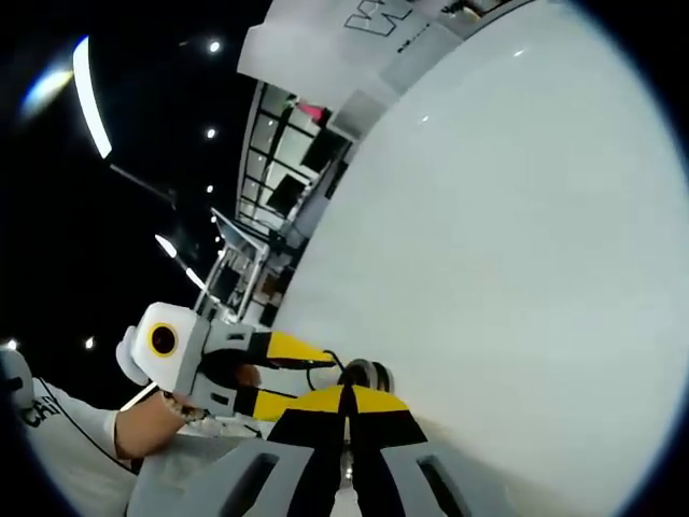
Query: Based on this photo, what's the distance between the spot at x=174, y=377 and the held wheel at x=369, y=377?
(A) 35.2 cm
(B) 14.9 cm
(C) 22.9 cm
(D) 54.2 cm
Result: B
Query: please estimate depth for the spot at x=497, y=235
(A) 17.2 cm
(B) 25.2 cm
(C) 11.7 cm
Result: C
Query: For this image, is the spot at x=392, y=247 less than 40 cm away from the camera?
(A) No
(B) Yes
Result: B
